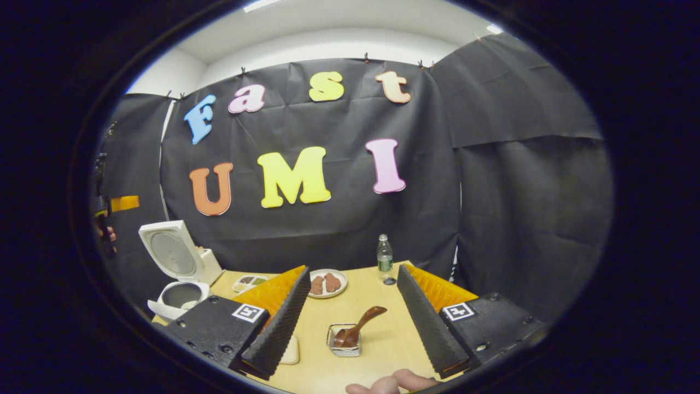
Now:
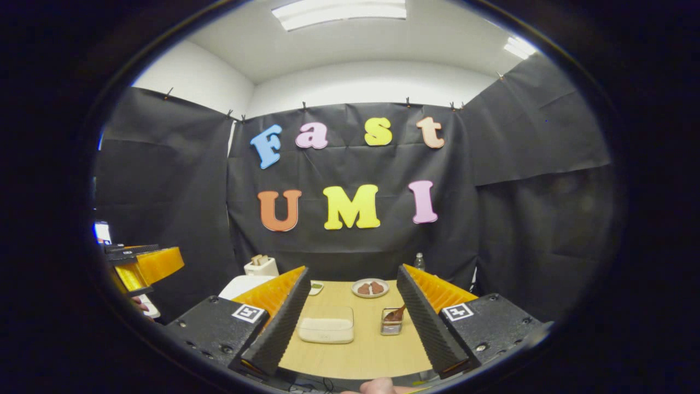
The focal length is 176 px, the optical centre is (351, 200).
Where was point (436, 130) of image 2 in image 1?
[400, 84]
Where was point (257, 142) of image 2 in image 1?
[190, 117]
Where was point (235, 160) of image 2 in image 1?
[169, 141]
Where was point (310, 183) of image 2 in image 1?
[243, 152]
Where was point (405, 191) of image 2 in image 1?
[361, 152]
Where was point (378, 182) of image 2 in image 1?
[326, 143]
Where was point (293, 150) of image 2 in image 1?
[225, 118]
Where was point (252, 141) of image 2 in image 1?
[186, 117]
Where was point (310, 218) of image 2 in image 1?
[244, 195]
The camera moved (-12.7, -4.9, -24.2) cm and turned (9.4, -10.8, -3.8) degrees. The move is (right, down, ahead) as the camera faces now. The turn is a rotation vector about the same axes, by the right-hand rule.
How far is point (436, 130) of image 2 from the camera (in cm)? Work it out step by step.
Match in image 1: (400, 84)
Lens distortion: too large to triangulate
Depth: about 113.9 cm
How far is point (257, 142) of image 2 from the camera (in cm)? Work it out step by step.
Match in image 1: (190, 117)
Lens distortion: too large to triangulate
Depth: about 111.8 cm
